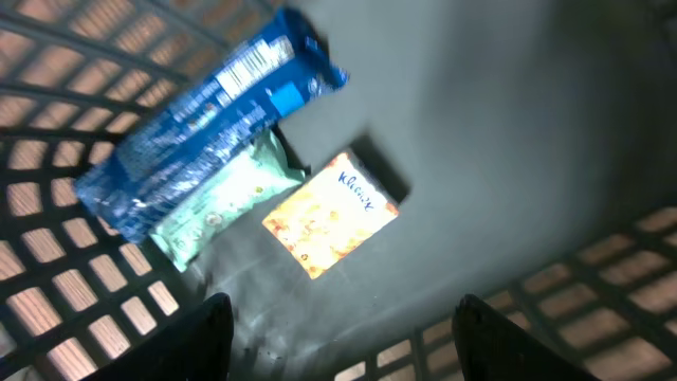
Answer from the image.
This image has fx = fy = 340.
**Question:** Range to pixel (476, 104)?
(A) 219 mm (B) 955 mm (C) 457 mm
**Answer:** A

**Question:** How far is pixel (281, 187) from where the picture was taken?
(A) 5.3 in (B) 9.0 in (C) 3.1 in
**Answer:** B

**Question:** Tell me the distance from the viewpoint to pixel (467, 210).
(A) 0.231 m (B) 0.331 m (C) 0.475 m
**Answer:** A

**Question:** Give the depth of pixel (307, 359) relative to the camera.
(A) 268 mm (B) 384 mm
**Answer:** A

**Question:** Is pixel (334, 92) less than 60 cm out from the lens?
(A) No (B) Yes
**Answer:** B

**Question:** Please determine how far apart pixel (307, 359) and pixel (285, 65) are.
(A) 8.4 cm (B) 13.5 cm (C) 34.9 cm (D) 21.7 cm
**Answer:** D

